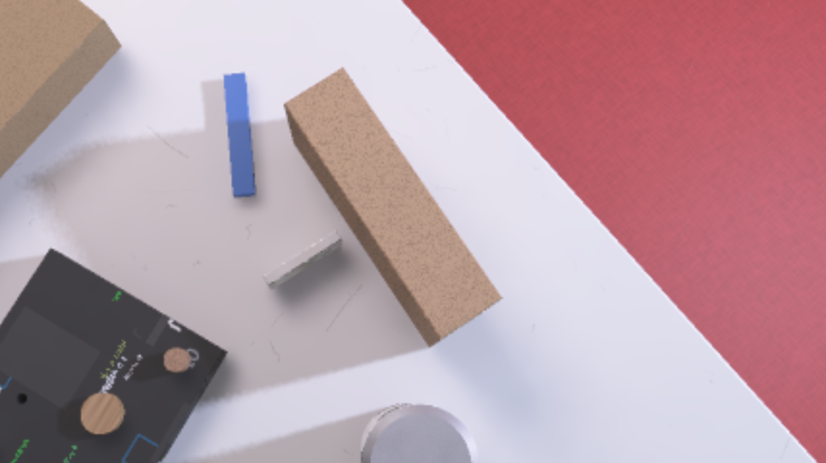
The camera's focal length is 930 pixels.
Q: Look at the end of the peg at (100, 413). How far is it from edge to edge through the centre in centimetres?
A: approximately 2.3 cm
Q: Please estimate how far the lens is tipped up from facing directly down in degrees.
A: approximately 11°
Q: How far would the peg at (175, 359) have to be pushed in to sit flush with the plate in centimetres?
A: approximately 1.1 cm
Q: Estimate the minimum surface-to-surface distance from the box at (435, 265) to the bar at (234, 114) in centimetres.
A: approximately 2.6 cm
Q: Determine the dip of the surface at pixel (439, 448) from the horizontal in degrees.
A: approximately 0°
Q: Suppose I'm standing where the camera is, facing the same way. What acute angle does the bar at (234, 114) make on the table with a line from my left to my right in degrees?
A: approximately 83°
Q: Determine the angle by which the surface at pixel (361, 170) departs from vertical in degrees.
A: approximately 90°
